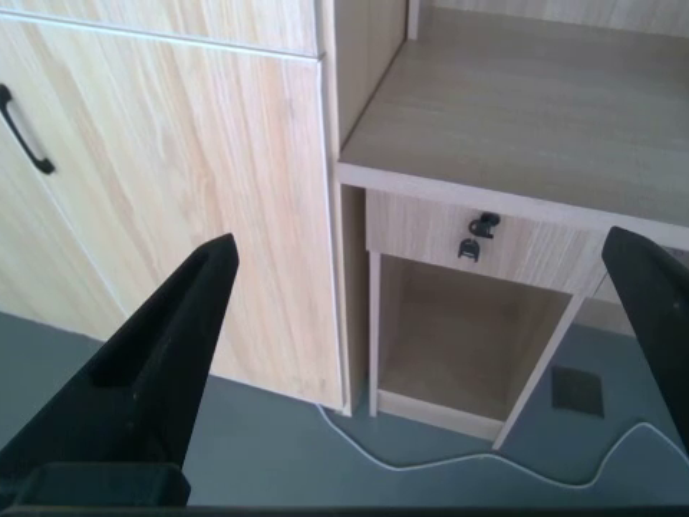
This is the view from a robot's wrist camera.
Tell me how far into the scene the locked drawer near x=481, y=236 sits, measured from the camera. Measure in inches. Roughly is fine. about 20 inches
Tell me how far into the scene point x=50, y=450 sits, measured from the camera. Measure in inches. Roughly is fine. about 3 inches
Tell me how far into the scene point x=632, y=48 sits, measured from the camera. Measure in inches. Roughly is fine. about 26 inches
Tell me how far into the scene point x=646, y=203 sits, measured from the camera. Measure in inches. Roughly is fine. about 18 inches
